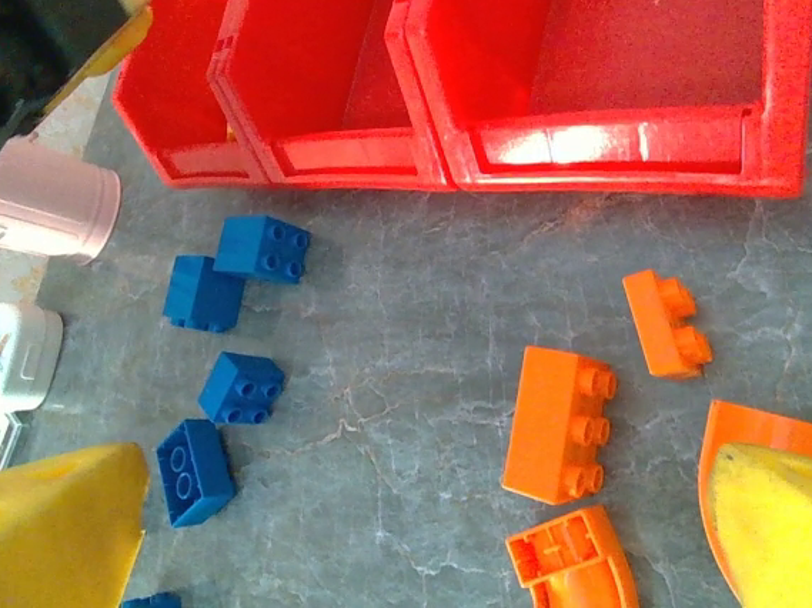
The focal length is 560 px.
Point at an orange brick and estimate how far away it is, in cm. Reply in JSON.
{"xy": [568, 558], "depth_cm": 18.3}
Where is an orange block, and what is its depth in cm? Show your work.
Position in the image: (561, 428)
Endpoints: (549, 503), (574, 354)
Size in the image = sqrt((574 - 549)^2 + (503 - 354)^2) = 151 px
Physical size ≈ 4.7 cm
Distance from the camera = focal length * physical size / size in the image = 560 * 4.7 / 151 = 17.4 cm
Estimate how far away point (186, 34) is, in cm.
37.0
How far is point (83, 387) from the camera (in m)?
0.441
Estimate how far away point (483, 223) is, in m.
0.254
